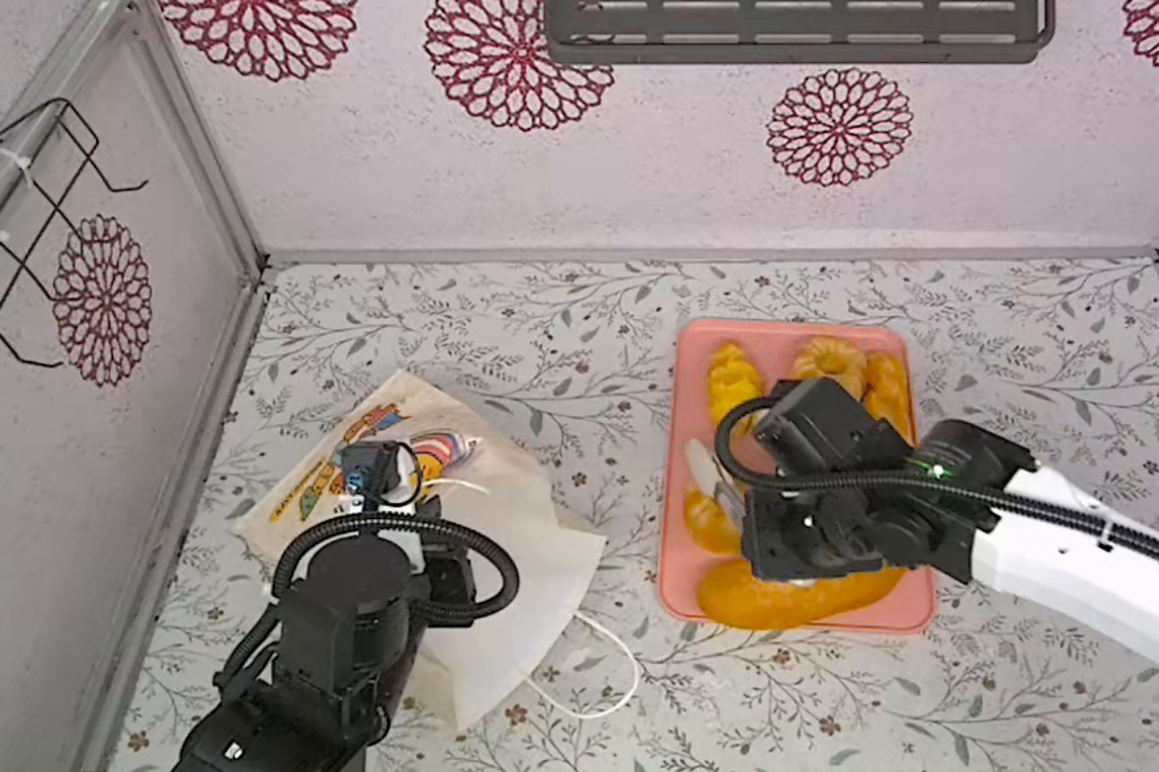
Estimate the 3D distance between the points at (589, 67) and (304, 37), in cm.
30.4
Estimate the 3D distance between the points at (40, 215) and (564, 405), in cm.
52.5
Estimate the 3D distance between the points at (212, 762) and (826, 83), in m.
0.89
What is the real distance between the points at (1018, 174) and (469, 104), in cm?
66.3
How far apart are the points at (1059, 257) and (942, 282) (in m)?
0.16
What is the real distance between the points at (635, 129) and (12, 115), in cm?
60.7
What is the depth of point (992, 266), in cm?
124.0
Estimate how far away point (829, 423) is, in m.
0.60
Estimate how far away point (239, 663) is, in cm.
56.4
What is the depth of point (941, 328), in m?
1.17
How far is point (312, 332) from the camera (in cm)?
117.2
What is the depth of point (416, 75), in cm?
108.1
